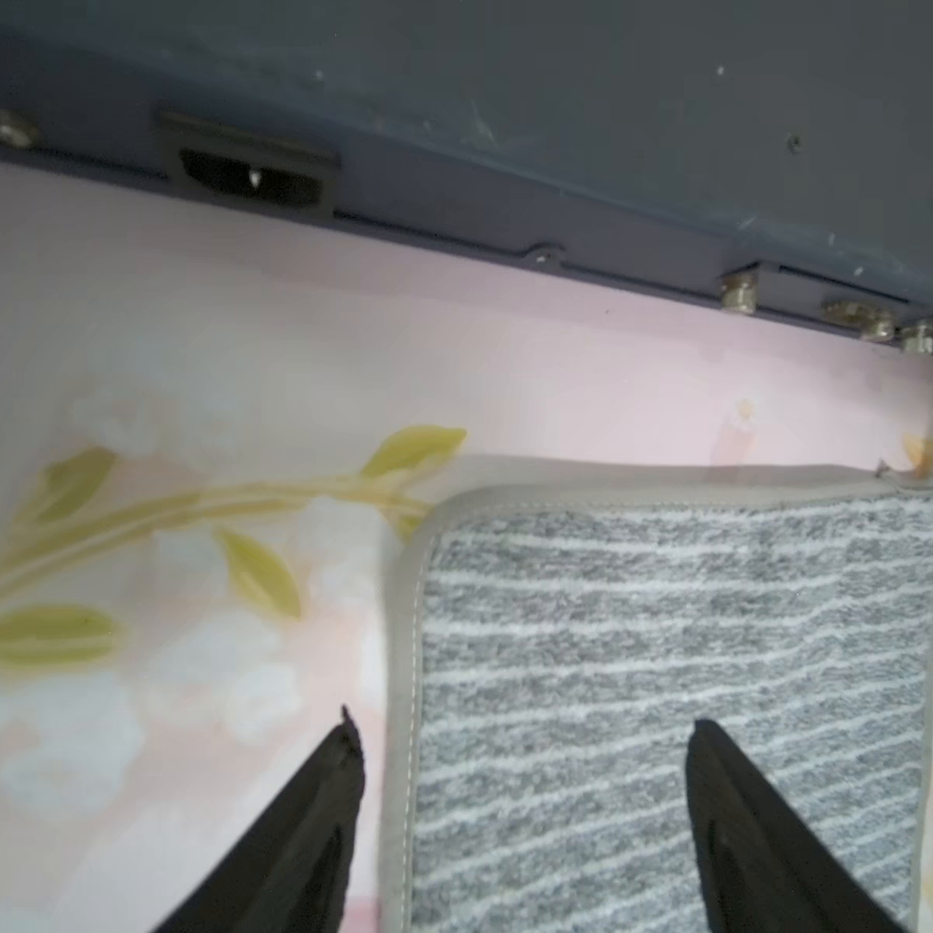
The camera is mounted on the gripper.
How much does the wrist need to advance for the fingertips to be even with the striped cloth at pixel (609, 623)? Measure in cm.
About 6.7 cm.
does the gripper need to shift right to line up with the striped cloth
Yep.
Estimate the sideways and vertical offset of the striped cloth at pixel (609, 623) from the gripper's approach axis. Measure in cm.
Right by 2.7 cm, down by 3.5 cm.
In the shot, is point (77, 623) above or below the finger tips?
Above.
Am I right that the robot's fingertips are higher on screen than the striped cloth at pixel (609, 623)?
Nope.
